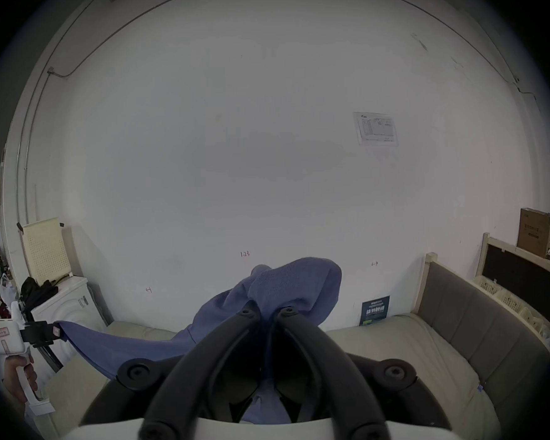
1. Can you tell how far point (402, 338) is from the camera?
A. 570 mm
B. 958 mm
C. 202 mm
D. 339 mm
A
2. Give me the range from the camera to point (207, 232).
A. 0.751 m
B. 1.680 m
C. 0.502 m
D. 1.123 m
A
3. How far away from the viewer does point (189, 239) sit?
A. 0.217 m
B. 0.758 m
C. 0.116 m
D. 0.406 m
B
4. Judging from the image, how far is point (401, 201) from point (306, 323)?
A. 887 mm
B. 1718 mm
A
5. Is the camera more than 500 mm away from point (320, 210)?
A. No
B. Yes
B
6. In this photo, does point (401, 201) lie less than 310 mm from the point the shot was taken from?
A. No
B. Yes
A
